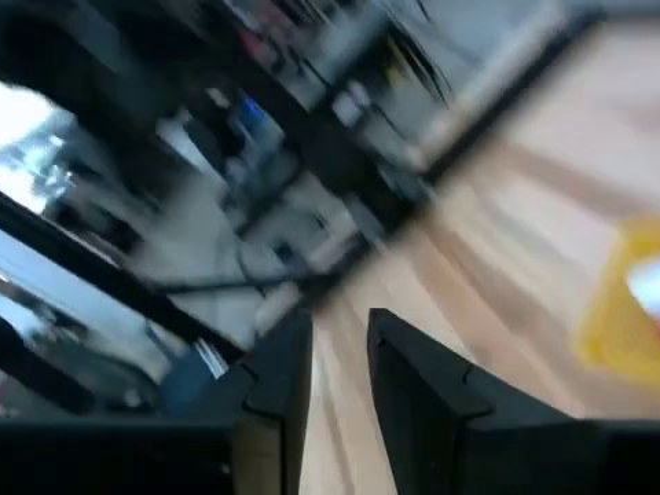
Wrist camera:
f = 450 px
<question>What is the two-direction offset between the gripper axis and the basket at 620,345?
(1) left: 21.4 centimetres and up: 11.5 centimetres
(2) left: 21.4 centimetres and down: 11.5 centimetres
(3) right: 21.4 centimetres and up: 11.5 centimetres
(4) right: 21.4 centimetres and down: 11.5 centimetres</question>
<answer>4</answer>
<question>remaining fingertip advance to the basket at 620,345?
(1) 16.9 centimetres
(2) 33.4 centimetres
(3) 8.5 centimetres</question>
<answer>1</answer>
